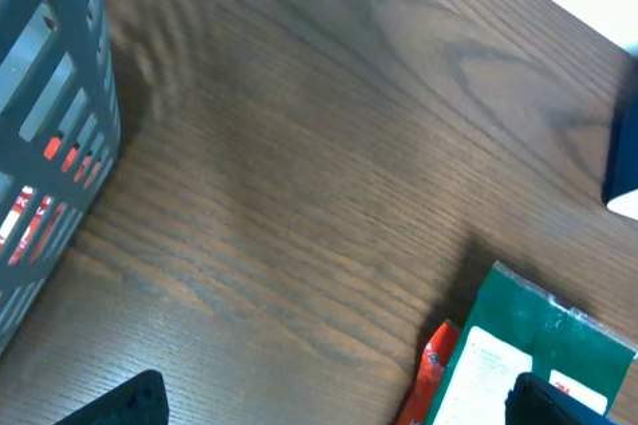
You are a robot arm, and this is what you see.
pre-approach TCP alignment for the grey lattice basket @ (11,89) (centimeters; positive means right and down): -6.8, -6.1
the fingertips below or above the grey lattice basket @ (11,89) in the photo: below
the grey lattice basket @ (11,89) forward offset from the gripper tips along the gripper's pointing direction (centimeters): 2.5
